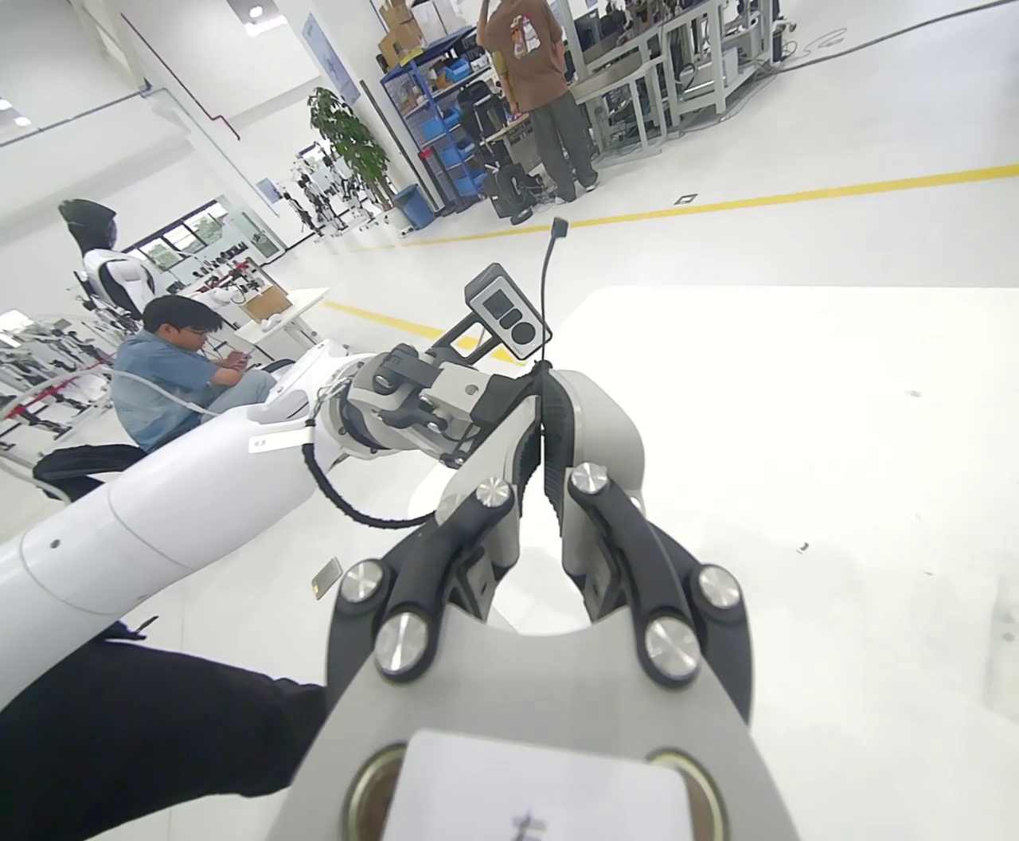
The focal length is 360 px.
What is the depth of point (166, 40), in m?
4.37
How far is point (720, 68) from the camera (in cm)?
298.6
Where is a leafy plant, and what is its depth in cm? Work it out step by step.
Pixel: (334, 118)
Edges: (341, 157), (371, 133)
Size in pixels = √((371 − 341)² + (157 − 133)²) = 38 px
Actual size ≈ 50.6 cm
Distance from the camera = focal length × actual size / size in pixels = 360 × 50.6 / 38 = 479.4 cm
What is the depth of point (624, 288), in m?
0.74
